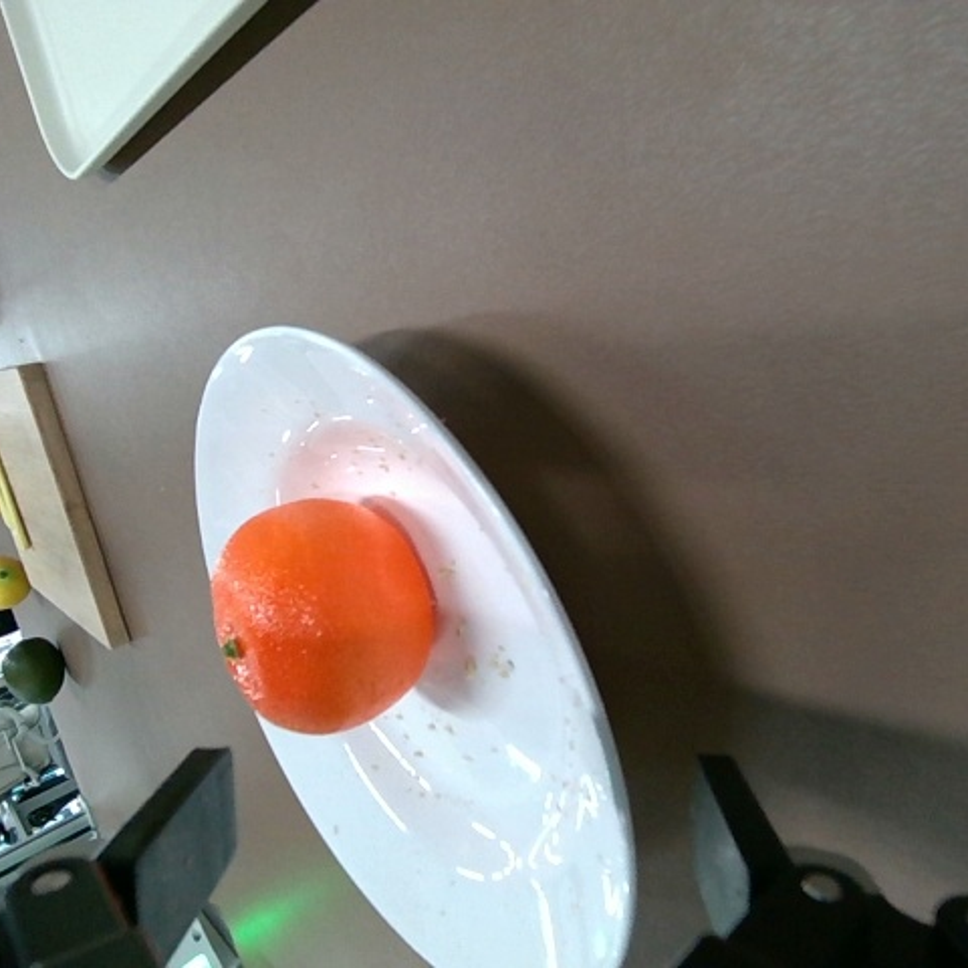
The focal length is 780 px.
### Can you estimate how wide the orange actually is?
About 0.065m

